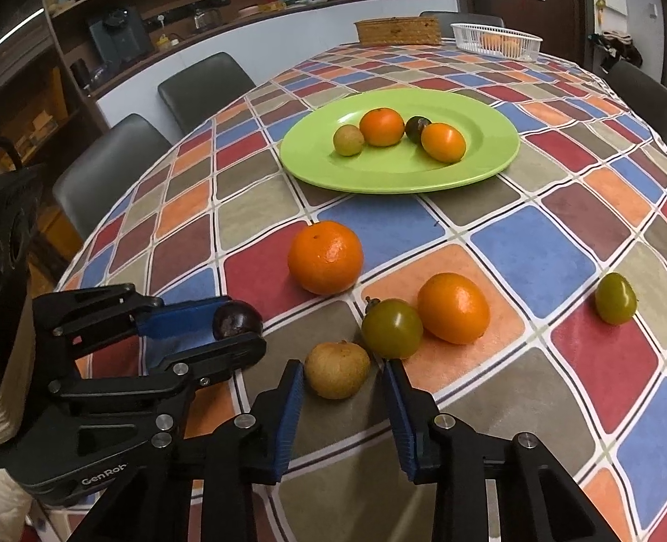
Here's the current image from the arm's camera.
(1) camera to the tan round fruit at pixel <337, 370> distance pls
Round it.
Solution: Depth: 11 cm.
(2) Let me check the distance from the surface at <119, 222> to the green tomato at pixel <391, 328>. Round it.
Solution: That's roughly 40 cm.
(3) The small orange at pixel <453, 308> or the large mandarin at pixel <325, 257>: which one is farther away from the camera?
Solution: The large mandarin is further.
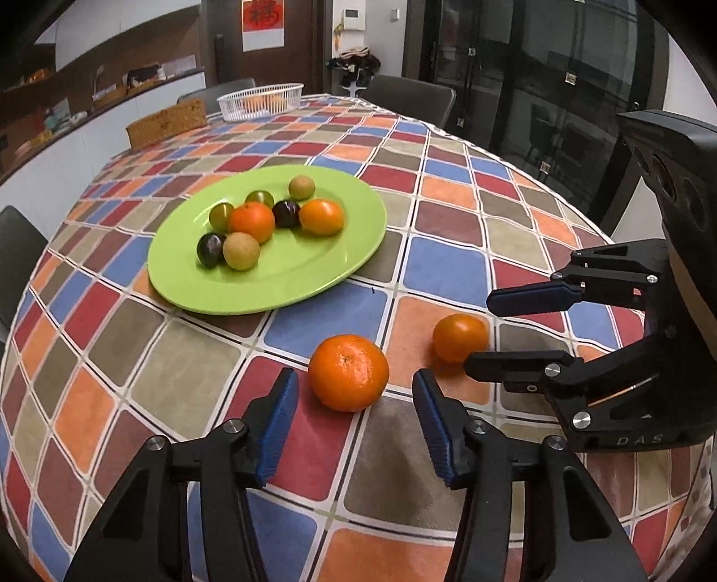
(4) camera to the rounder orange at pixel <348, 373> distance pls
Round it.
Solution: Depth: 12 cm.
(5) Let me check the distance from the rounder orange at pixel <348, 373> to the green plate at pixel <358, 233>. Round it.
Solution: That's roughly 13 cm.
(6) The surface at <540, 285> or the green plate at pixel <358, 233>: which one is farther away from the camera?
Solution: The green plate at pixel <358, 233> is further.
